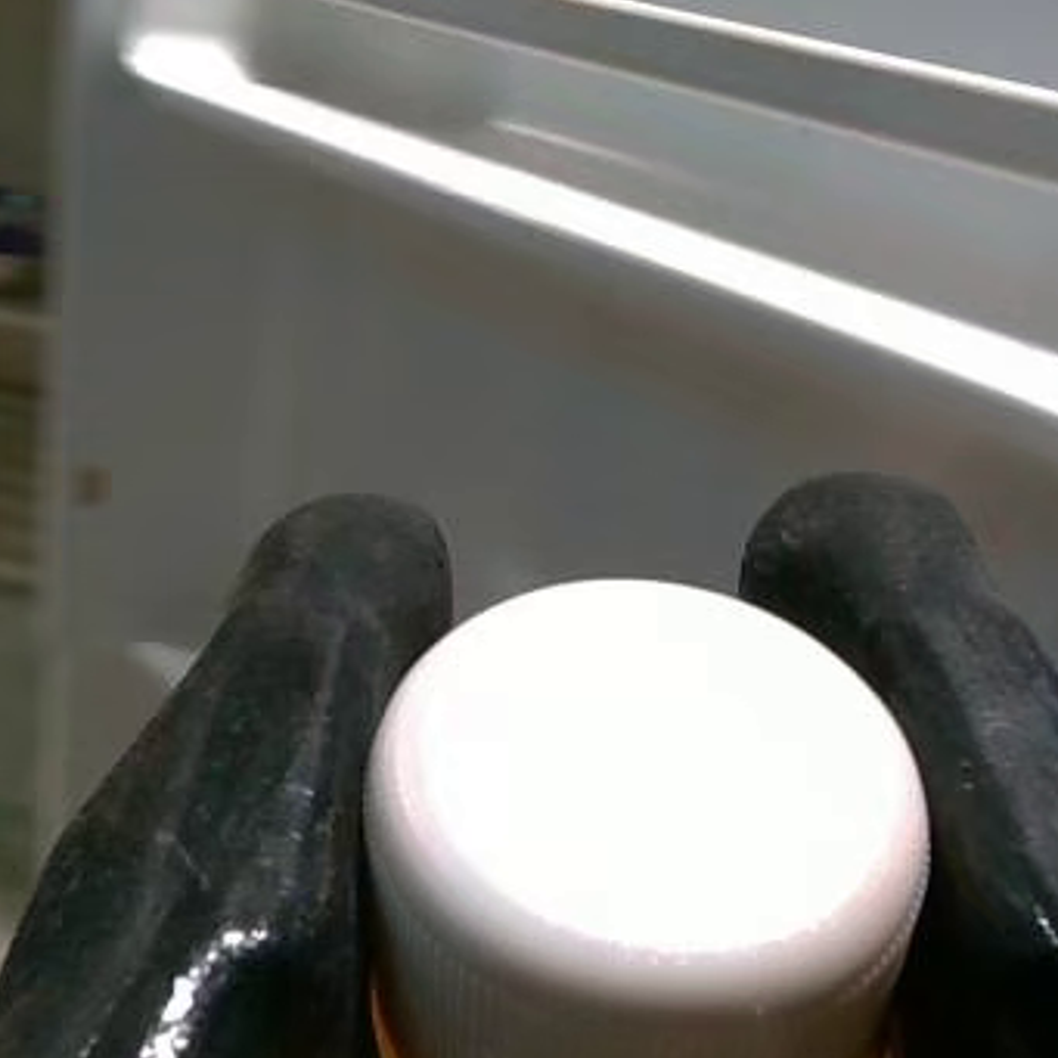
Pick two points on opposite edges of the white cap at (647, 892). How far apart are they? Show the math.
Physical span ≈ 2.7 cm
Edge pixels: (376, 892), (919, 892)
Span in pixels = 919 − 376 = 543 px
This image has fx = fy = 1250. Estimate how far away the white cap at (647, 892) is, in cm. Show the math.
Depth = focal length × physical span ÷ span in pixels = 1250 × 2.7 ÷ 543 = 6.2 cm
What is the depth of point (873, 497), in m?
0.088
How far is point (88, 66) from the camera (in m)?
0.403
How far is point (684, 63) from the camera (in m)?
0.271
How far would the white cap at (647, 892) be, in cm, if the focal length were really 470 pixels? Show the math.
Depth = focal length × physical span ÷ span in pixels = 470 × 2.7 ÷ 543 = 2.3 cm
